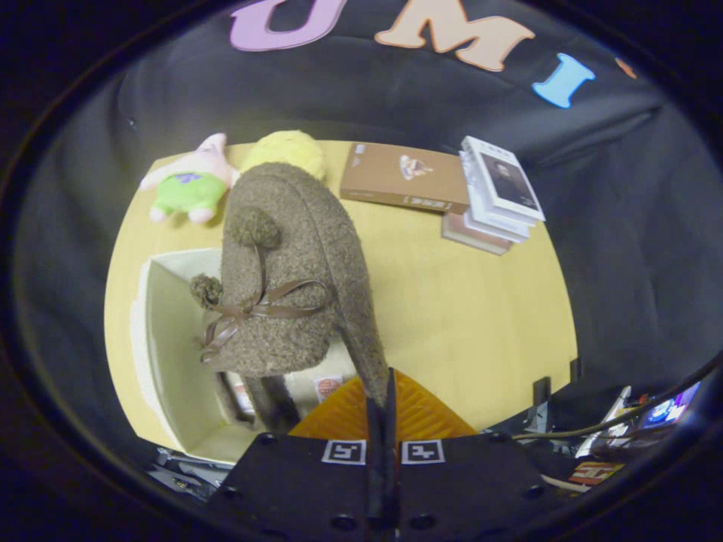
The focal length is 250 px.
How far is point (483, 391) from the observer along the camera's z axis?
1.268 feet

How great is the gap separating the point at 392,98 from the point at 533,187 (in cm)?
78.5

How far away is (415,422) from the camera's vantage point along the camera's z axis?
0.084 m

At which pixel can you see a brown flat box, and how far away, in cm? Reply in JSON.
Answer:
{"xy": [402, 178], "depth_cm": 46.1}

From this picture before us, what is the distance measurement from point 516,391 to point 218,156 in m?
0.844

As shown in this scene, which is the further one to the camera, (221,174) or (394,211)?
(394,211)

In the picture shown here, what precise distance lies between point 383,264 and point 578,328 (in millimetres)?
1039

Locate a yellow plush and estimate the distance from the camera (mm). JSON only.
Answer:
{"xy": [287, 152], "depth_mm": 376}

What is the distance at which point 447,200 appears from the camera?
0.444 m

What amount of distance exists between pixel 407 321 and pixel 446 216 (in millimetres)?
262

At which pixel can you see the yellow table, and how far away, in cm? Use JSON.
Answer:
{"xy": [471, 315], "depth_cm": 44.0}

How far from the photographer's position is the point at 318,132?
64.7 cm

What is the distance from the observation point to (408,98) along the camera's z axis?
52.5cm

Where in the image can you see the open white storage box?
[159, 330]

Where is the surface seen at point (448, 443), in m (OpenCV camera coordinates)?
(0.027, 0.067, 0.060)

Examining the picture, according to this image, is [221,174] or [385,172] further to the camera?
[385,172]

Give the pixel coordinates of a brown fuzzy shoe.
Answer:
(294,263)

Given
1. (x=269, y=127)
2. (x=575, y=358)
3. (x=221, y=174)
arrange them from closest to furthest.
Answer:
(x=221, y=174) < (x=575, y=358) < (x=269, y=127)

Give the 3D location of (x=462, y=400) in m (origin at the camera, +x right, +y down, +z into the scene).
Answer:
(0.184, 0.278, 0.374)

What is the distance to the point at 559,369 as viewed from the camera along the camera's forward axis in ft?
1.406

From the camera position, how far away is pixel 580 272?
76.8cm

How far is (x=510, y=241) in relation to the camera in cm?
48.0
